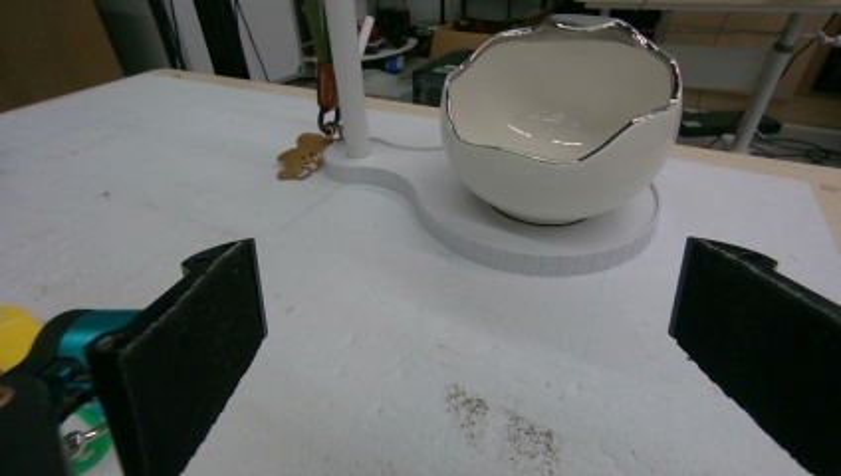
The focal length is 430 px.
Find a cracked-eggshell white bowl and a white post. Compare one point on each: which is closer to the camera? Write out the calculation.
Cracked-eggshell white bowl: at (562, 94), depth ≈ 29.2 cm
White post: at (352, 98), depth ≈ 32.6 cm
Compare the depths: 29.2 < 32.6
Closer to the camera: cracked-eggshell white bowl
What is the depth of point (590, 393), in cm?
18.8
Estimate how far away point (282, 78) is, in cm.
235.2
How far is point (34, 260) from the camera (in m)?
0.276
